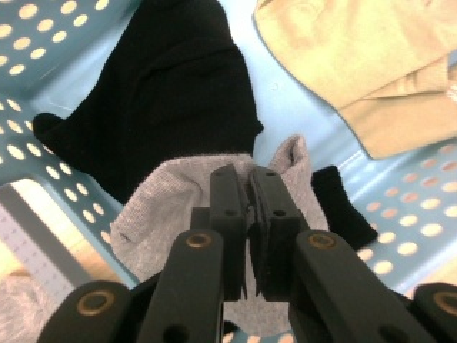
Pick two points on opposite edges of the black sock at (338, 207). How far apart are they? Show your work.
True size ≈ 5.4 cm
Opposite edges: (317, 172), (362, 245)
Size in pixels = √((362 − 317)² + (245 − 172)²) = 86 px
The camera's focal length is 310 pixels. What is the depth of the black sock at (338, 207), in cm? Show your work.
Distance = focal length × true size / size in pixels = 310 × 5.4 / 86 = 19.5 cm
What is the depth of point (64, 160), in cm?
17.6
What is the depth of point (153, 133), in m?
0.185
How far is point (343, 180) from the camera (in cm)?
21.5
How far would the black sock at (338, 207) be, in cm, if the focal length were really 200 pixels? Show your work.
Distance = focal length × true size / size in pixels = 200 × 5.4 / 86 = 12.6 cm
